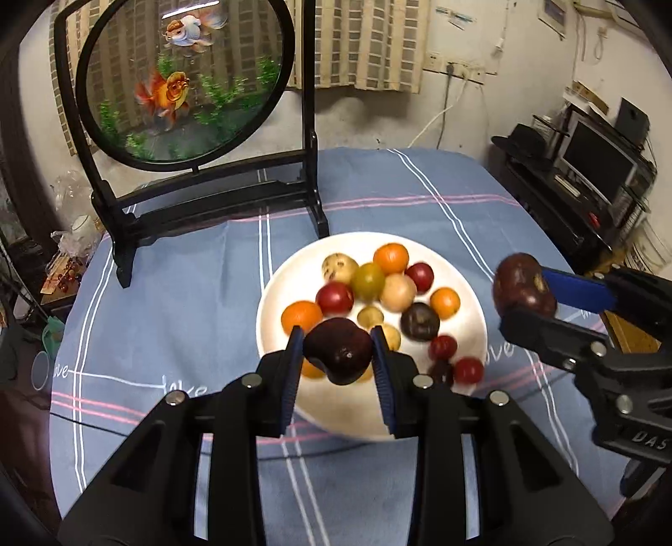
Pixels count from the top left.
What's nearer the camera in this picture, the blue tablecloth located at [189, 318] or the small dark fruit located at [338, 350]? The small dark fruit is in front.
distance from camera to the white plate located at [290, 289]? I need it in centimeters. 29.7 centimeters.
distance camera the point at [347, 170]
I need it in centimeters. 48.8 centimeters.
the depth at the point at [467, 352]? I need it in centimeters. Around 25.0 centimeters.
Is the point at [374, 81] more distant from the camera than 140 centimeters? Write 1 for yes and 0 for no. 0
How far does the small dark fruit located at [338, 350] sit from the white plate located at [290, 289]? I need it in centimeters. Looks like 20.0 centimeters.
